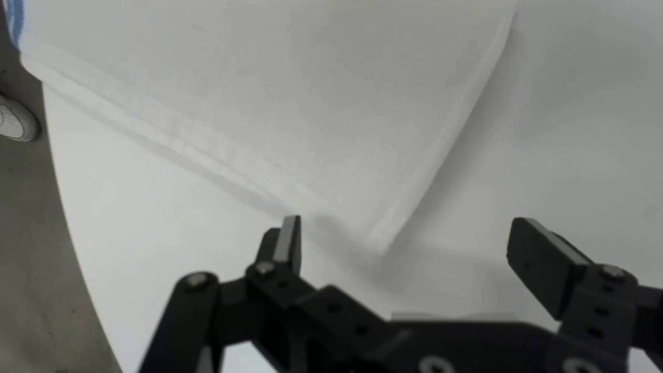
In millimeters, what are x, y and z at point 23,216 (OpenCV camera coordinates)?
(-1019, 100, 1255)

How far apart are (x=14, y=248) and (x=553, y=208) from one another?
1640mm

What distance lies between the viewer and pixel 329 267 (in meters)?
0.23

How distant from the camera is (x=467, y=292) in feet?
0.71

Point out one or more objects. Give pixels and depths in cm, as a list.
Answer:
- towel [311, 99]: 20.5 cm

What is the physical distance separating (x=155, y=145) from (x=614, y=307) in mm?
229

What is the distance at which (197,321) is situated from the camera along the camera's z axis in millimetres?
92

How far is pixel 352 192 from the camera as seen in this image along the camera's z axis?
0.701ft

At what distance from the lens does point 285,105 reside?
0.21 m

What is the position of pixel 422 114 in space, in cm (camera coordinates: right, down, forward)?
(4.6, -3.7, 19.6)

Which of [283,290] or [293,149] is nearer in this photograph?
[283,290]

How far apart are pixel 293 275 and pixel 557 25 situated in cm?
16.5

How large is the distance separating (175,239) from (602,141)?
0.24 metres

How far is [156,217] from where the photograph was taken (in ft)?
0.80

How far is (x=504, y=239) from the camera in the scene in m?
0.20

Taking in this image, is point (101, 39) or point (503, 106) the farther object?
point (101, 39)

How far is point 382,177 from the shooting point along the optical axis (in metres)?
0.21

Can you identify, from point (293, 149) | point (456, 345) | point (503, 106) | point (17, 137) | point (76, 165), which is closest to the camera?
point (456, 345)
